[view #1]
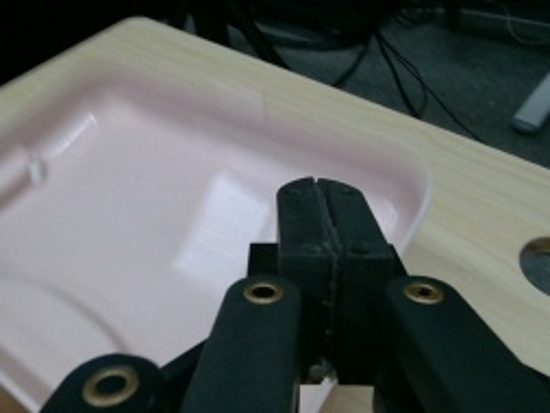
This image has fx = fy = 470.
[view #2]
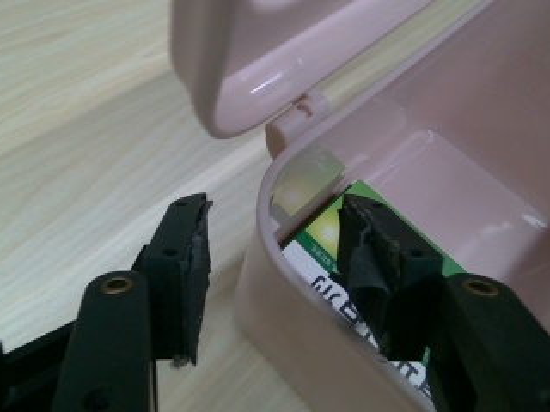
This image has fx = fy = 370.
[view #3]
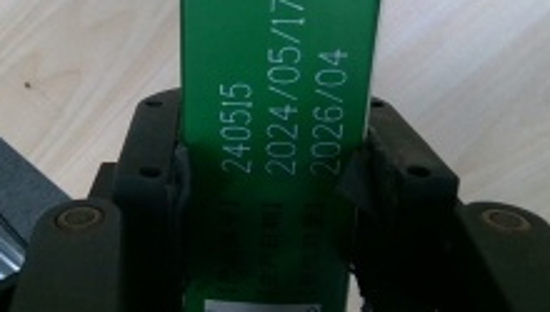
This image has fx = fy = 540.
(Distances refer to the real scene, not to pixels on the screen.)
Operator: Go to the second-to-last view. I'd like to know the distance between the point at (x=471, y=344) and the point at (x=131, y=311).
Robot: 0.06 m
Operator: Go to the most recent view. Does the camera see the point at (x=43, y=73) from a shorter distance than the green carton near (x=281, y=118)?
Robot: no
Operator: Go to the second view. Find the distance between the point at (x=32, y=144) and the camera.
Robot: 0.22 m
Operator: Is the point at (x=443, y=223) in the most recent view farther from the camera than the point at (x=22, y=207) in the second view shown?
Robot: no
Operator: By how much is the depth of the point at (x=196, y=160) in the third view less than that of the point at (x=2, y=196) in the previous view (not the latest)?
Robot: 0.12 m
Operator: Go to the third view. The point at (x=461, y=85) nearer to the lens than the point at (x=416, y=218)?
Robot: no
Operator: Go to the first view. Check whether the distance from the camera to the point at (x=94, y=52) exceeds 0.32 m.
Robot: yes
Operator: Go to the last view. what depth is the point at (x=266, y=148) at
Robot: 0.09 m
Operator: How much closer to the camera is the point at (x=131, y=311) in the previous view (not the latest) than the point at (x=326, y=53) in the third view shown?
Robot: 0.02 m
